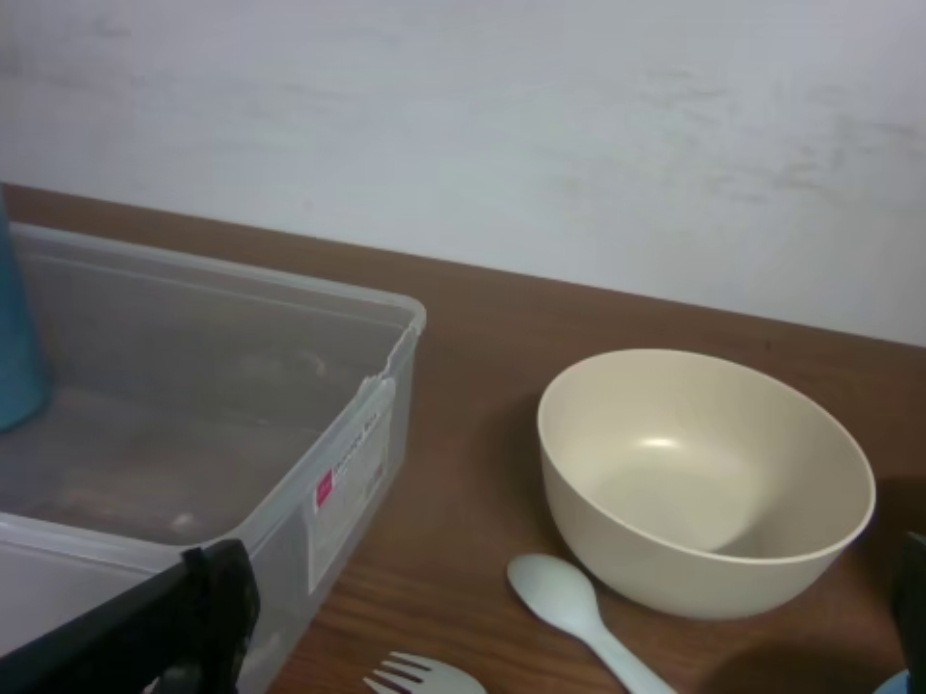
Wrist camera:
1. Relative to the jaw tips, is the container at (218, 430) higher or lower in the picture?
The container at (218, 430) is higher in the picture.
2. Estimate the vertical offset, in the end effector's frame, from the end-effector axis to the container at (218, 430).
The gripper should go 128 millimetres down.
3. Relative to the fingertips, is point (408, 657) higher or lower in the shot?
In the shot, point (408, 657) appears lower than the fingertips.
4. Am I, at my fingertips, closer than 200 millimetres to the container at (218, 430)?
Nope
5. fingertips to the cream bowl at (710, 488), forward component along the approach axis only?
It's 236 millimetres.
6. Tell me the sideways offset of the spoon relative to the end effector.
From here, 3 millimetres left.
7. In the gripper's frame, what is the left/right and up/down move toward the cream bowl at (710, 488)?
Shift 91 millimetres right and 164 millimetres down.
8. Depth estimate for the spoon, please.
Roughly 292 millimetres.
